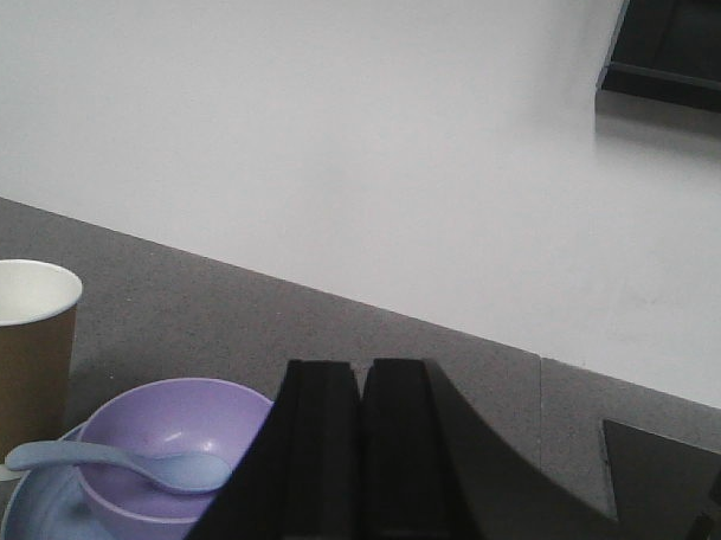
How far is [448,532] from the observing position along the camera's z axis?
0.248ft

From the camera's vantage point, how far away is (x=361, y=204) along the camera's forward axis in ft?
2.32

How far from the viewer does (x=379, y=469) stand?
3.38 inches

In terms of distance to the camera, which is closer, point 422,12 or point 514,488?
point 514,488

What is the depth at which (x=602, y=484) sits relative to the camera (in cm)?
51.5

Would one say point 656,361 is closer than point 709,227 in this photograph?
No

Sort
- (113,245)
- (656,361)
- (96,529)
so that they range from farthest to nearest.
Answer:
(113,245), (656,361), (96,529)

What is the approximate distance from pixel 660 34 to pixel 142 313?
0.57 meters

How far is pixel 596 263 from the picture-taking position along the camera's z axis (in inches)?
25.58

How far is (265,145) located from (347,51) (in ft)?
0.50

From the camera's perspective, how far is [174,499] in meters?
0.41

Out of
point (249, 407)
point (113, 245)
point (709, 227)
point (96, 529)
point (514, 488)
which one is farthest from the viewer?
point (113, 245)

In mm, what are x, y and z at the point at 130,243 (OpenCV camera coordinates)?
(-311, -36, 796)

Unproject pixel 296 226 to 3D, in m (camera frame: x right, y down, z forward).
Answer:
(-0.081, -0.055, 0.743)

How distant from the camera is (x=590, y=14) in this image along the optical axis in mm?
572

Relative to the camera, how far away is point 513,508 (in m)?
0.07

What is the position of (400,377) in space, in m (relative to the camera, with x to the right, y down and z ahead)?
(0.008, 0.020, 0.111)

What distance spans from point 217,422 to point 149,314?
235 millimetres

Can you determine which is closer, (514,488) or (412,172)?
(514,488)

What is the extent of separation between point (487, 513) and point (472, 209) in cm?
61.8

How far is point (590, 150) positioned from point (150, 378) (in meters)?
0.49

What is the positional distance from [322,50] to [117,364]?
1.310 ft

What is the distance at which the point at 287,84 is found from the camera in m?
0.69
